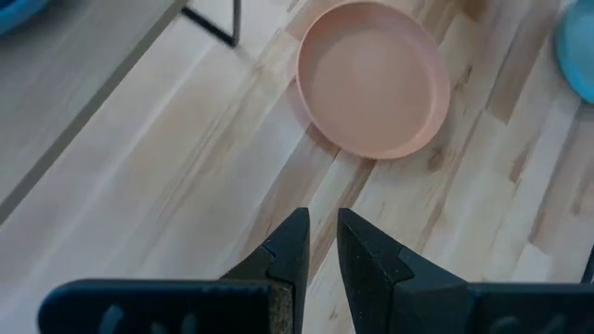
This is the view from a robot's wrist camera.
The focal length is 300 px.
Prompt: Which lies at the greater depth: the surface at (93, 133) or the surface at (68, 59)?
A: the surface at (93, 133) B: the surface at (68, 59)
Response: A

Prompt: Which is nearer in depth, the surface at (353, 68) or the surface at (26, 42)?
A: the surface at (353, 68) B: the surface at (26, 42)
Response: B

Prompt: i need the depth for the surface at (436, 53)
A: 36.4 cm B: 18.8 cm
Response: A

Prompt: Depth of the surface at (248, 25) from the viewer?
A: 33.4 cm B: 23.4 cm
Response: A

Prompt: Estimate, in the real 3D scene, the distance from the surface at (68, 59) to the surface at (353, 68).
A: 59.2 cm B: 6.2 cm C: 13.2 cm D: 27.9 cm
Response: D

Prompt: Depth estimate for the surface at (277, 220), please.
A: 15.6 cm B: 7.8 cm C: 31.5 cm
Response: C

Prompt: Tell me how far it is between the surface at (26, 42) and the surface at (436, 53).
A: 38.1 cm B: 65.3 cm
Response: A

